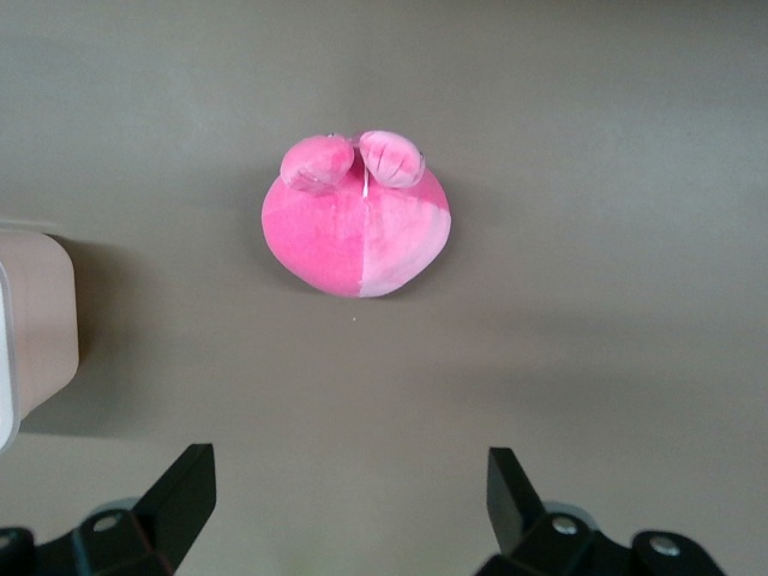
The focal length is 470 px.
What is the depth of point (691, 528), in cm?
62.5
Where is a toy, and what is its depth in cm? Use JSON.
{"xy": [355, 215], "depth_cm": 39.8}
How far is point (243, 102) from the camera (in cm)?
51.0
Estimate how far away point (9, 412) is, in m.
0.428
